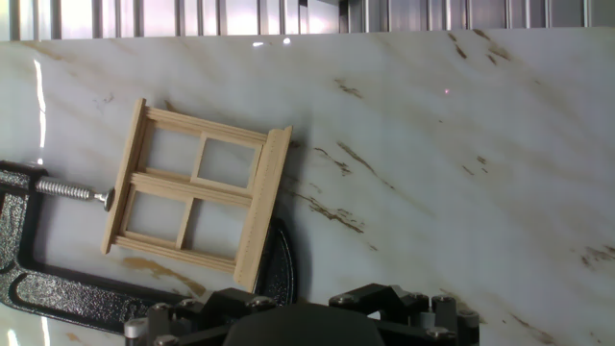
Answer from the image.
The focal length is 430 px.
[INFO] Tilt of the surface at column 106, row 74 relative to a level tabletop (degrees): 0°
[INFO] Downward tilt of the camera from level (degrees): 89°
